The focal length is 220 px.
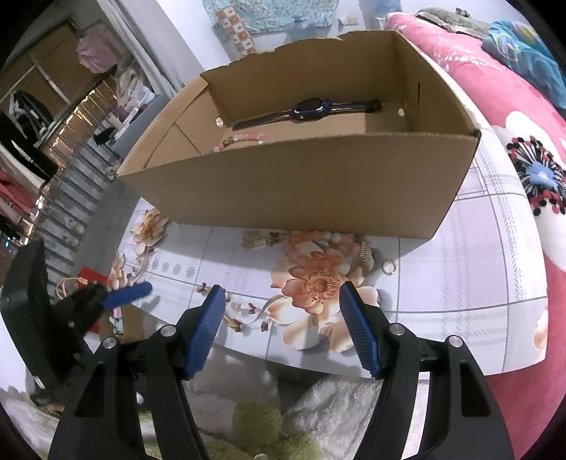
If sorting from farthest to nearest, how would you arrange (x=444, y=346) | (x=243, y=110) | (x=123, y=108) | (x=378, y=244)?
(x=123, y=108), (x=243, y=110), (x=378, y=244), (x=444, y=346)

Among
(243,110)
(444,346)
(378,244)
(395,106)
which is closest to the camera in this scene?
(444,346)

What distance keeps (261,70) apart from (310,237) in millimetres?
252

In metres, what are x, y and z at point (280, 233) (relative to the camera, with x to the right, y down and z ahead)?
(0.001, -0.002, 0.214)

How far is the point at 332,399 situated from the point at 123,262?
360 millimetres

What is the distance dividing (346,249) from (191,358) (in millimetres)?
150

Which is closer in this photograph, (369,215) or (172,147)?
(369,215)

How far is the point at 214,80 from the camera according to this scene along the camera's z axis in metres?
0.274

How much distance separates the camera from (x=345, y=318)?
0.106m

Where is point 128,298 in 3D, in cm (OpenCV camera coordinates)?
(-16.0, 6.7, 18.3)

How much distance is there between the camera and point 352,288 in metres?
0.109

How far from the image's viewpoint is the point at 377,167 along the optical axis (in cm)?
9.8

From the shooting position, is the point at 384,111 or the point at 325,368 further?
the point at 384,111

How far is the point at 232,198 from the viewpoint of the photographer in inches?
6.73

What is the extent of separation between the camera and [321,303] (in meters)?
0.170

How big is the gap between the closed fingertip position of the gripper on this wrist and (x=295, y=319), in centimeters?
5.5

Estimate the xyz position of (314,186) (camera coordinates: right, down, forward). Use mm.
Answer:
(21, -29, 130)

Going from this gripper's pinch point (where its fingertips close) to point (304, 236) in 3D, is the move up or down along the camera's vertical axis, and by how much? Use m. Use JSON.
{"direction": "up", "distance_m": 0.034}

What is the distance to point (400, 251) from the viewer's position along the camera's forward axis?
16.3 cm

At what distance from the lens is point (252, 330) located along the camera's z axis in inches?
7.05

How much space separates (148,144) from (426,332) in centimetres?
34.3

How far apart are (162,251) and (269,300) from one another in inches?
6.96

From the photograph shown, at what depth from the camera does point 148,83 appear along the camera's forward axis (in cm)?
128.4

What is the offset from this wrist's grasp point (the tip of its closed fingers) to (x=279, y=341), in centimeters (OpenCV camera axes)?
(-0.2, 5.3, 3.7)

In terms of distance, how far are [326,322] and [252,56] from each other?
13.26 inches

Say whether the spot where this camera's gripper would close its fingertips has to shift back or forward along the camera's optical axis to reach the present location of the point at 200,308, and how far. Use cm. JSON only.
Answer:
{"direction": "back", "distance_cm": 3.5}

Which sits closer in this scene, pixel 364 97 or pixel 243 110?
pixel 364 97
